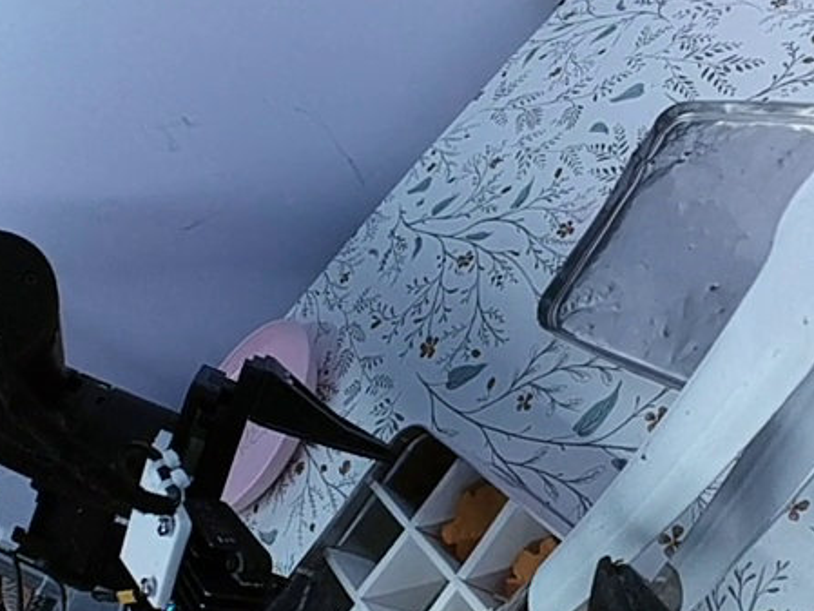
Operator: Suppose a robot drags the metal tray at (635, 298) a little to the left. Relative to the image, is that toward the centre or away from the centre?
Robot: Toward the centre.
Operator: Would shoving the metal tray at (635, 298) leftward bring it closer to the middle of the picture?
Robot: Yes.
